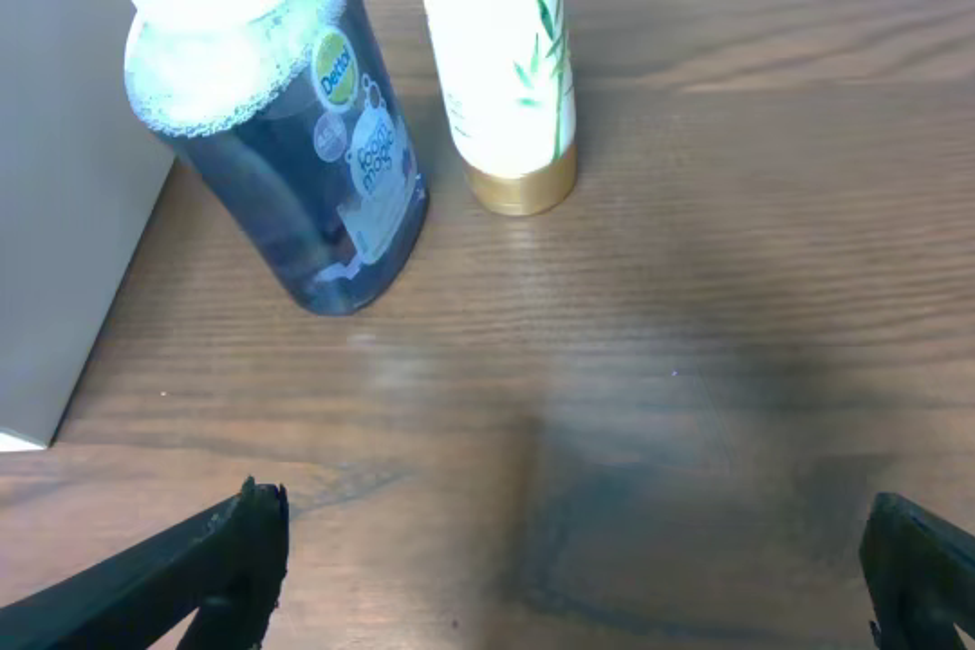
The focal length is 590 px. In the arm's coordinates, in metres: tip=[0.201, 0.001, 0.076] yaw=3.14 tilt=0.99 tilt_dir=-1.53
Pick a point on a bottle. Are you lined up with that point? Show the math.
Bottle: at (298, 145)
Where the gripper would land if it went straight down: (593, 603)
Error right in the image: about -0.079 m
Error up in the image: about 0.109 m
Image right, in the arm's axes = (cos(yaw), sin(yaw)) = (cos(3.14), sin(3.14)) = (-1.000, 0.002)
Image up, in the arm's axes = (-sin(yaw), cos(yaw)) = (-0.002, -1.000)
Move = error right * image right + error up * image up = -0.079 * (-1.000, 0.002) + 0.109 * (-0.002, -1.000) = (0.079, -0.109) m
New position = tip + move = (0.201, 0.001) + (0.079, -0.109) = (0.280, -0.108) m
Distance to move = sqrt(0.079^2 + (-0.109)^2) = 0.135 m
Lined up (within 0.02 m)? 0.135 >= 0.02, so no
